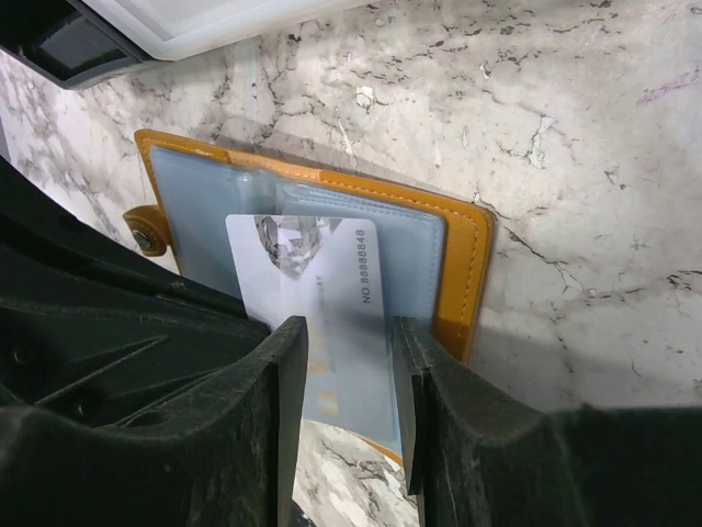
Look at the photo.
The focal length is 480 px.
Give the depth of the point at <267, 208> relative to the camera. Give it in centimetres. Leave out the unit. 17.6
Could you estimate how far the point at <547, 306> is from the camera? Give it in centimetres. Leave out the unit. 11.9
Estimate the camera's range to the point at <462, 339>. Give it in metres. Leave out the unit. 0.138
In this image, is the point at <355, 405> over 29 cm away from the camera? Nope
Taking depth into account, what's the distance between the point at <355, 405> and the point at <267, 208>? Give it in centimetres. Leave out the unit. 7.9
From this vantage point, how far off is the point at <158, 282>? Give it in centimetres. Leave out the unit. 16.9
